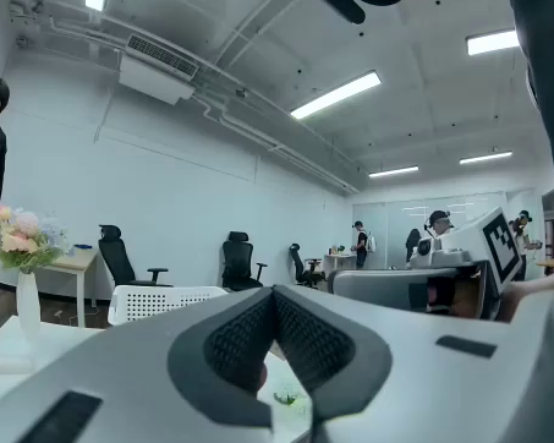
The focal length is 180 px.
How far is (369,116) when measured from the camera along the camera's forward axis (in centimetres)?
330.5

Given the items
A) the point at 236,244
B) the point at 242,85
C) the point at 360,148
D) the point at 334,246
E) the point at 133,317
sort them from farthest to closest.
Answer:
the point at 334,246
the point at 360,148
the point at 236,244
the point at 242,85
the point at 133,317

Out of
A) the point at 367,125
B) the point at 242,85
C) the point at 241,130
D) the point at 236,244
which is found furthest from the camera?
the point at 367,125

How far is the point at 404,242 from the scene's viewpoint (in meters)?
4.68

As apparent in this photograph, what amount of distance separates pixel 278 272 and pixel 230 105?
3345 millimetres

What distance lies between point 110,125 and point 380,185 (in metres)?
6.59

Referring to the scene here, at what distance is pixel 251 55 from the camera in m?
2.04

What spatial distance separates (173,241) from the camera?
2474 millimetres

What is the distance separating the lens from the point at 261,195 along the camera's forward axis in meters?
3.56

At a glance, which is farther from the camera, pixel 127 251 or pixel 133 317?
pixel 127 251

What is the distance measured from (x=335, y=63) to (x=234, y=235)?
3.20 meters

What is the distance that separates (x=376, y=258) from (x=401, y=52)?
504.6 centimetres

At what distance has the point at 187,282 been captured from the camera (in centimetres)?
263.8

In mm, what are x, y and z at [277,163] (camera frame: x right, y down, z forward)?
(3, -1256, 3852)

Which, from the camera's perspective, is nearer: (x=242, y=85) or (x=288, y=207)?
(x=242, y=85)

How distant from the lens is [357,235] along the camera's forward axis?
5.71 metres

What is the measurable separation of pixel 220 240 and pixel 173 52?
274.5 cm

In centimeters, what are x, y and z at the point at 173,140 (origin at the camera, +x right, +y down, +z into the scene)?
(-157.0, -119.1, 236.7)

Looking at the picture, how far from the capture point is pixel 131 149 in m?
1.98

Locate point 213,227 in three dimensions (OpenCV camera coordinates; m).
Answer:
(-1.026, 0.103, 2.905)

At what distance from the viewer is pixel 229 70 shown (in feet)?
7.59

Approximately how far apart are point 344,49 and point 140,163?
10.779 ft

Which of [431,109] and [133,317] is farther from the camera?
[431,109]
